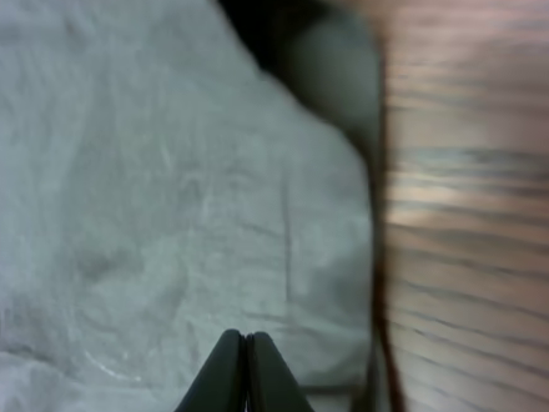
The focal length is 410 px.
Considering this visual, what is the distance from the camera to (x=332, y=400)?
0.512 ft

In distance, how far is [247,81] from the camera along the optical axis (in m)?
0.148

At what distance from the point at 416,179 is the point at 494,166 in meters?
0.021

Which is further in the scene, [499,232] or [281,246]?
[281,246]

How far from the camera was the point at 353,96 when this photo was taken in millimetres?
133

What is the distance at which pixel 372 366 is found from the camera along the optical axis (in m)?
0.148

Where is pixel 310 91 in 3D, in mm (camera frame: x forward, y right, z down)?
(140, 12, -39)

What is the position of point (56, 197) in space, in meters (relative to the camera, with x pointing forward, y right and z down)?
(0.211, -0.118, -0.004)

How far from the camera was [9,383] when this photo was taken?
0.257m

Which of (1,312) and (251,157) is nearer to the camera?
(251,157)

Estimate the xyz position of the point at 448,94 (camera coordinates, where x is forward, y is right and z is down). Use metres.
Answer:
(0.121, 0.050, -0.032)

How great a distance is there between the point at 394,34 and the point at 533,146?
0.050 meters

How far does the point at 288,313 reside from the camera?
15.8 centimetres

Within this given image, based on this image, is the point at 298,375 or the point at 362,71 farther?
the point at 298,375

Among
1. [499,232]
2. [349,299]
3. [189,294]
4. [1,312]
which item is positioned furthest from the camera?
[1,312]

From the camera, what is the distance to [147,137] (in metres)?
0.175

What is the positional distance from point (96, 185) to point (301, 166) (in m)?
0.109

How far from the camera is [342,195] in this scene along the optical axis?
5.54 inches

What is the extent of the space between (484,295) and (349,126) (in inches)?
2.61

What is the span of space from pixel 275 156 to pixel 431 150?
53 mm

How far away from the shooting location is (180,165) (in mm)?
170

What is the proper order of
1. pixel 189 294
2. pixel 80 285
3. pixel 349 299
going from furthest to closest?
pixel 80 285 > pixel 189 294 > pixel 349 299
